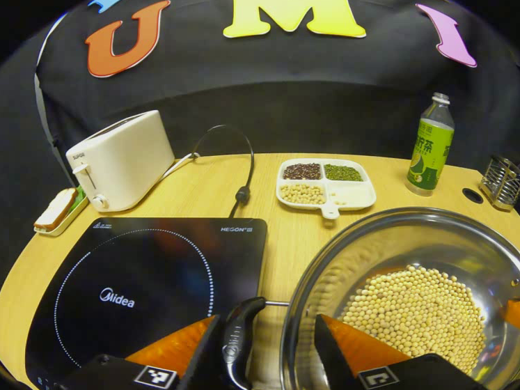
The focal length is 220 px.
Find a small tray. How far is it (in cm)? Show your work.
Location: (349, 194)
Edges: (276, 186), (374, 190)
Size in the image = sqrt((374 - 276)^2 + (190 - 186)^2) = 98 px
Physical size: about 15.9 cm
Distance from the camera = focal length * physical size / size in the image = 220 * 15.9 / 98 = 35.7 cm
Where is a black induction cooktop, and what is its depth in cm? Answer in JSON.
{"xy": [154, 273], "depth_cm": 18.7}
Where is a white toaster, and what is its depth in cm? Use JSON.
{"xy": [120, 159], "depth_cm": 28.8}
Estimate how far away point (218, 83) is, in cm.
41.2
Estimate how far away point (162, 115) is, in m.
0.46
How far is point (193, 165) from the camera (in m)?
0.47
